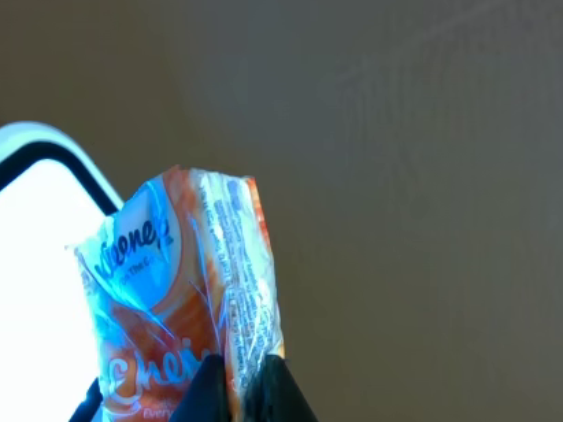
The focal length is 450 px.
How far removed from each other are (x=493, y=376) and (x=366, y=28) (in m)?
0.226

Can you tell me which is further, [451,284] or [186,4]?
[451,284]

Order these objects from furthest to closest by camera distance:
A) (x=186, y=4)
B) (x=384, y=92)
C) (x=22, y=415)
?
(x=384, y=92) > (x=186, y=4) > (x=22, y=415)

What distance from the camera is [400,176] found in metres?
0.220

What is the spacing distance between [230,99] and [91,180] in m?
0.073

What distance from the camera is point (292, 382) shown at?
79mm

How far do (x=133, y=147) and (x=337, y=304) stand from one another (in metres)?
0.141

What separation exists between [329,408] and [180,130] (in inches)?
8.26

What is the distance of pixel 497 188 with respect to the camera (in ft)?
0.737

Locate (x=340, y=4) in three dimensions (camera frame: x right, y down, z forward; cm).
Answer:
(2.3, -8.3, 18.2)

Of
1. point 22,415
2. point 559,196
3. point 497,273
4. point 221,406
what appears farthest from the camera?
point 497,273

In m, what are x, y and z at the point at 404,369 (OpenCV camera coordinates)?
(0.076, 0.099, 0.283)

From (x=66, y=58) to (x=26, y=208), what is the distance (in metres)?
0.089

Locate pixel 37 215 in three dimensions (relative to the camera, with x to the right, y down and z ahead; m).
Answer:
(-0.077, 0.001, 0.133)

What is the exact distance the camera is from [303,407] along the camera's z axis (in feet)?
0.231

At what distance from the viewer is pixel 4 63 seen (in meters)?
0.190

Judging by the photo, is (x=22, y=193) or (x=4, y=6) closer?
(x=22, y=193)

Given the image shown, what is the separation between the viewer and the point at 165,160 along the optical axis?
0.700 ft

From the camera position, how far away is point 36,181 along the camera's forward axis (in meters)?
0.136

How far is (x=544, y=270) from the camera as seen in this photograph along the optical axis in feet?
0.816

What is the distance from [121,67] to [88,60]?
15mm

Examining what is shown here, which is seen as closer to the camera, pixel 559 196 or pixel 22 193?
pixel 22 193

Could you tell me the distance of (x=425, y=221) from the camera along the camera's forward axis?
232 mm
